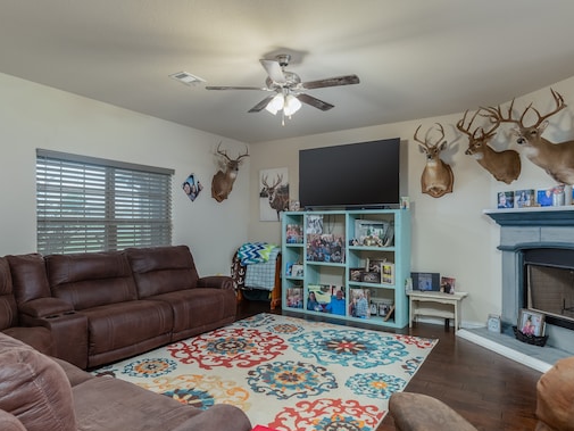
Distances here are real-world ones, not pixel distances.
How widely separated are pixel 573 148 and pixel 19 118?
5031mm

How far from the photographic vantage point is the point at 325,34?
2.65 m

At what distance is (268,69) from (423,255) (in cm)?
326

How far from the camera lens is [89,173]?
13.0 ft

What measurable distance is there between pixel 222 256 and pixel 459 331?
332 cm

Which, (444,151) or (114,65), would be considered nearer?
(114,65)

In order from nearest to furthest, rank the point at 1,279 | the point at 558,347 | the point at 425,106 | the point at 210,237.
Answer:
the point at 1,279, the point at 558,347, the point at 425,106, the point at 210,237

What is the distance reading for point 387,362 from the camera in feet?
10.8

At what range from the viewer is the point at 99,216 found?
4.05m

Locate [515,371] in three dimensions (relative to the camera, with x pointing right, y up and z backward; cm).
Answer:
(190, -130, -317)

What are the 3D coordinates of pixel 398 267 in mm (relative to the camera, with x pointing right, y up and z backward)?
(1330, -633, -4526)

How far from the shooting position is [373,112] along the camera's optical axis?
4517mm

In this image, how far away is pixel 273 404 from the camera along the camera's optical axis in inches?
97.3

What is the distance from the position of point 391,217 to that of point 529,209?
5.38ft

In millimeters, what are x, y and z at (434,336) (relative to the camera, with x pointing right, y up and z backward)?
(1614, -1327, -4136)

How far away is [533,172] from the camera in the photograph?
12.8 feet

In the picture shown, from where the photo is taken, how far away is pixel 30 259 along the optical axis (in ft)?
10.3

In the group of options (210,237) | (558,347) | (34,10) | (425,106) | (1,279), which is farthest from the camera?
(210,237)

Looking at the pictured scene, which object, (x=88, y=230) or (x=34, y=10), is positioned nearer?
(x=34, y=10)

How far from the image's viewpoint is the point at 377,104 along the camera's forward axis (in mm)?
4211

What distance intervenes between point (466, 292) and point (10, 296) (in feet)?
15.3

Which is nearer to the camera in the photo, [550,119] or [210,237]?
[550,119]

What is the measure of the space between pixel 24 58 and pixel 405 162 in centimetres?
425
